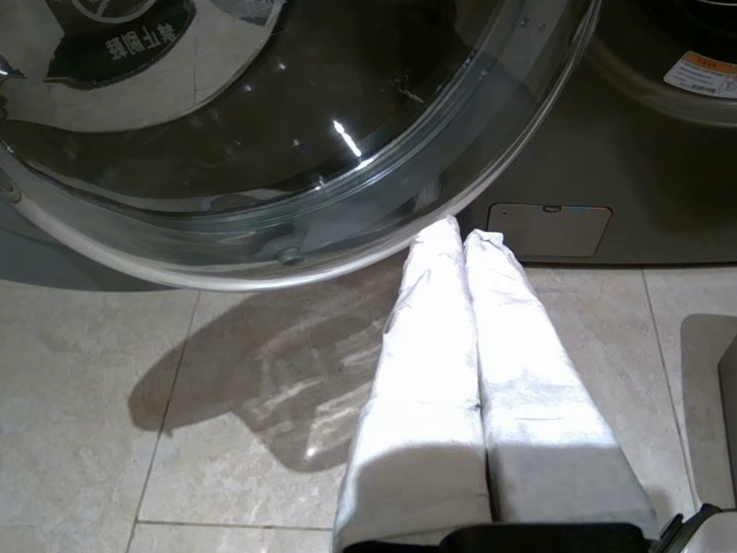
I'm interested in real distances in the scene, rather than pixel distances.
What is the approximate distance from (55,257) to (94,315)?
52.7 centimetres

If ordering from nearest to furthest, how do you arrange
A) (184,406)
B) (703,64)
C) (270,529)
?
(703,64) < (270,529) < (184,406)

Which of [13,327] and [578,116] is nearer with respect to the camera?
[578,116]

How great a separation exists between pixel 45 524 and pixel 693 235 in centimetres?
92.8

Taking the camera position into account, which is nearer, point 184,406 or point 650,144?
point 650,144

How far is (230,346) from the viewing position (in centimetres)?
84.7

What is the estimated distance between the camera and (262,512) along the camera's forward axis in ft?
2.352

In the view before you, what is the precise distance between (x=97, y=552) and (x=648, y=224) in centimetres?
81.3

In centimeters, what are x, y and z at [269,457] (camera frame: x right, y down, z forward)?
(-12.5, 23.0, 75.4)

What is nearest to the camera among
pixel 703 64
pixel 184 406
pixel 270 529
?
pixel 703 64

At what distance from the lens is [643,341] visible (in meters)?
0.803

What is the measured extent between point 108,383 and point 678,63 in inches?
32.51

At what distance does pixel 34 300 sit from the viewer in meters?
0.922

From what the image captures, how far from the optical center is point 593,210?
2.498 ft

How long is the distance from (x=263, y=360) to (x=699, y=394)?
59.9 centimetres

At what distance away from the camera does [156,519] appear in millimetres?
722

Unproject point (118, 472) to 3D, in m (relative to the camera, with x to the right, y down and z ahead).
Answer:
(-0.316, 0.248, 0.759)

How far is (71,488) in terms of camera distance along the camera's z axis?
2.470 feet

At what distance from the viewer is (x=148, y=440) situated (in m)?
0.779

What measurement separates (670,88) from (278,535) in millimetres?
689

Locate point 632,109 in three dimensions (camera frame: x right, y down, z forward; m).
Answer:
(0.293, -0.186, 0.624)

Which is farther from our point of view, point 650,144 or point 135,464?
point 135,464

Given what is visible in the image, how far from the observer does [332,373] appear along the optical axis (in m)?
0.813
